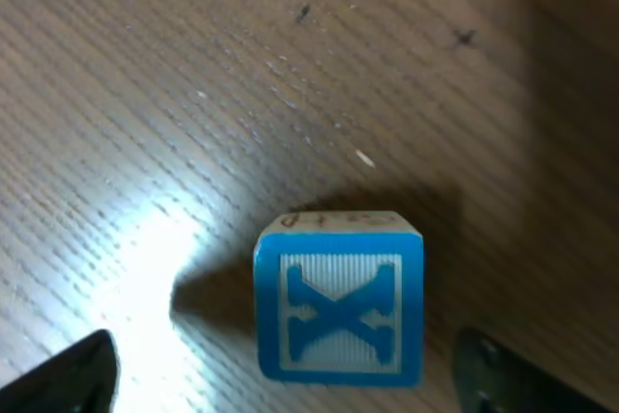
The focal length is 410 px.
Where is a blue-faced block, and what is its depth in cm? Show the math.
Pixel: (339, 259)
Opposite edges: (255, 299), (422, 299)
Size in the image = 422 - 255 = 167 px
Real size: about 3.0 cm
Distance from the camera = focal length * real size / size in the image = 410 * 3.0 / 167 = 7.4 cm
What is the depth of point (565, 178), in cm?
9.6
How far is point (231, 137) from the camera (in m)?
0.106
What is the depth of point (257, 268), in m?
0.077
